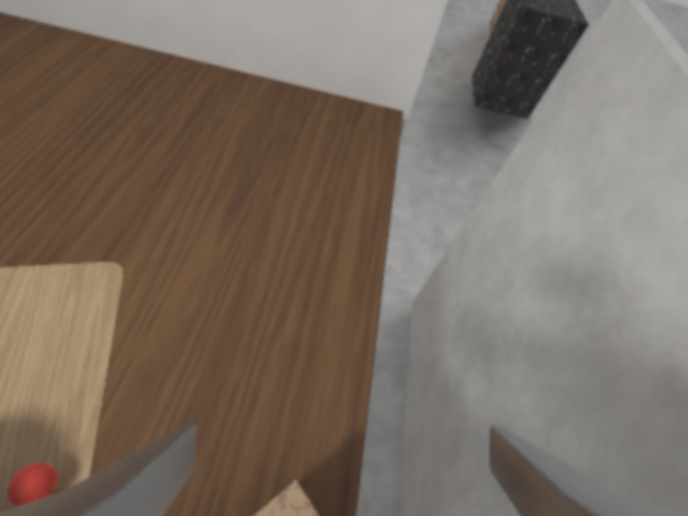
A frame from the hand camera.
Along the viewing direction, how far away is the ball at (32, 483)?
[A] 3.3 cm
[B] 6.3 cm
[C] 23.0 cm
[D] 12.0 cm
C
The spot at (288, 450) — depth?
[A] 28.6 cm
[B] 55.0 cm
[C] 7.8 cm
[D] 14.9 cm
A
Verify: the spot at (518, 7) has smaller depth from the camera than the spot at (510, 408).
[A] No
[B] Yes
A
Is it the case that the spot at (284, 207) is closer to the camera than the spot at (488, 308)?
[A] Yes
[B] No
A
